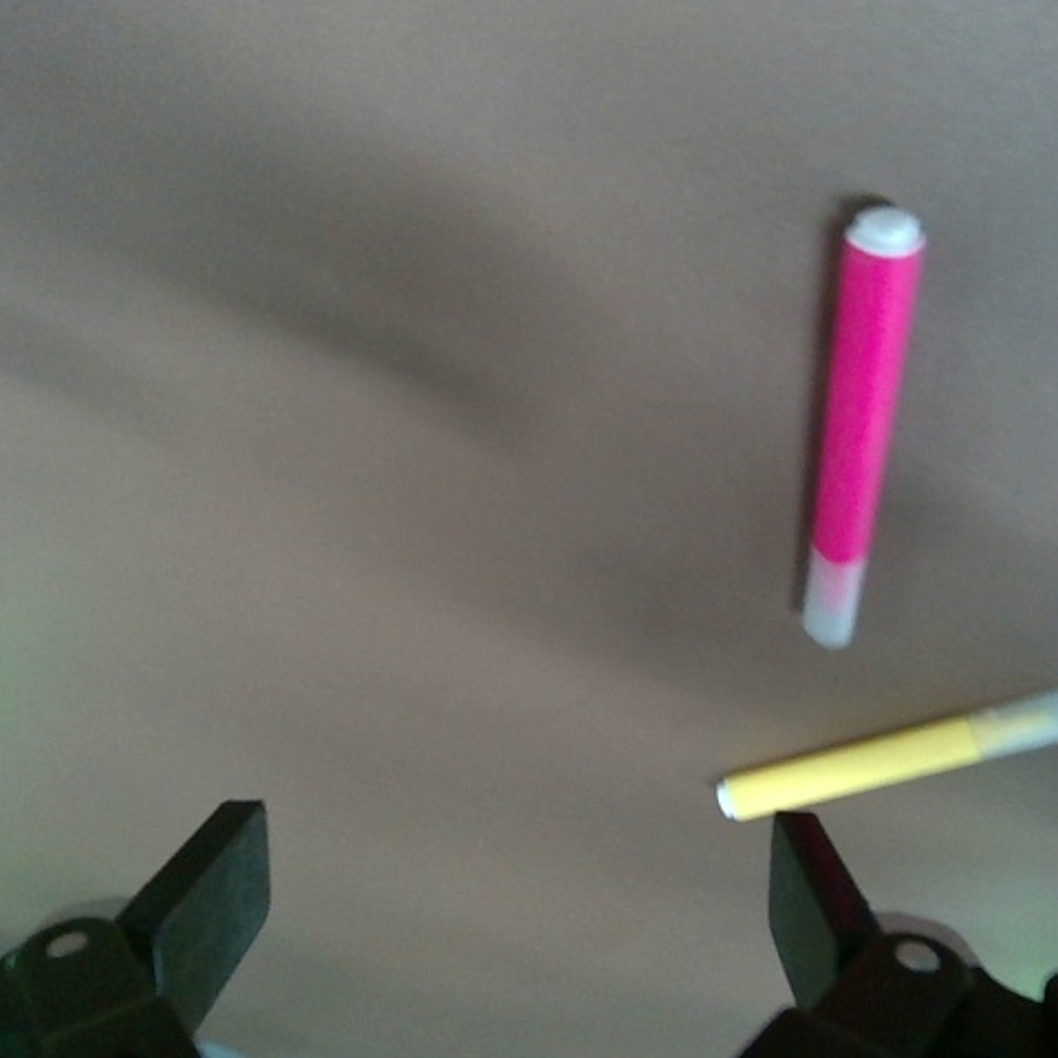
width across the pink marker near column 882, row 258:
0.02 meters
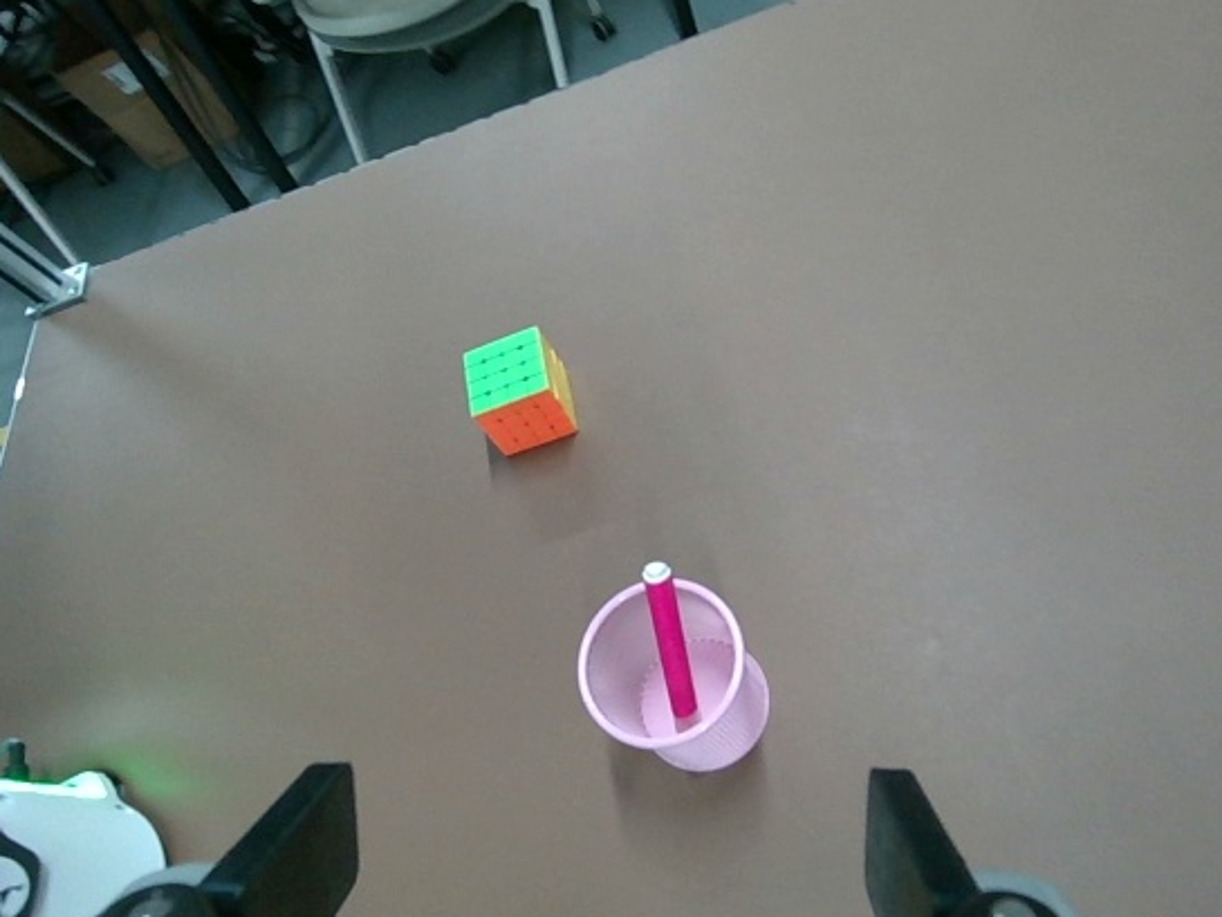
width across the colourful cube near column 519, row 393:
0.07 meters
